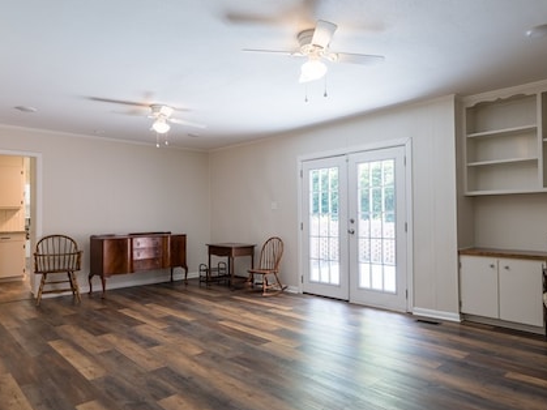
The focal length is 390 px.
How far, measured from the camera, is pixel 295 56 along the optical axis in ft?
10.0

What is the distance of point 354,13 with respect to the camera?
7.90 ft

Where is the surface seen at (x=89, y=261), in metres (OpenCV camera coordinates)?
(-2.77, 0.87, 6.33)

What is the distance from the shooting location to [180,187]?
738cm

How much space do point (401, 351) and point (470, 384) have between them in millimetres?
715

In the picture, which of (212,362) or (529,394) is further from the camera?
(212,362)

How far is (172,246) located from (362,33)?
490 centimetres

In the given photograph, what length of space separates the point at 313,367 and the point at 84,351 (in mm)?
1980

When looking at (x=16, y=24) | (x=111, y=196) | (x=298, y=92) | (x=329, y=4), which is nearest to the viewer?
(x=329, y=4)

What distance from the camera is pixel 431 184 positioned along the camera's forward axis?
13.8ft

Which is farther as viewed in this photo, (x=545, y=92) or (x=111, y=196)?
(x=111, y=196)

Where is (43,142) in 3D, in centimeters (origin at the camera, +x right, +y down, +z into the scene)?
(-327, -89, 605)

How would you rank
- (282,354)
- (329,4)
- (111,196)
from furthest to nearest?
1. (111,196)
2. (282,354)
3. (329,4)

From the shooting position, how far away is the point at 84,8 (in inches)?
97.8

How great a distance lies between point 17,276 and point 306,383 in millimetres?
6956

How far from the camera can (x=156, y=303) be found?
534cm

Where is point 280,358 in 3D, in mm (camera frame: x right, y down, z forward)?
(63, 1229, 3163)

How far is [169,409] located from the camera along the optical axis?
2.42 m

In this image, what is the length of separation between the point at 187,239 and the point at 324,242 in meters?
2.99

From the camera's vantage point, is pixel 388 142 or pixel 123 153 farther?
pixel 123 153

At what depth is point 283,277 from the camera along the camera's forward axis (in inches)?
241

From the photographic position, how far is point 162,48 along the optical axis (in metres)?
3.04

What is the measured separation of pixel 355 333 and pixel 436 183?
182 centimetres
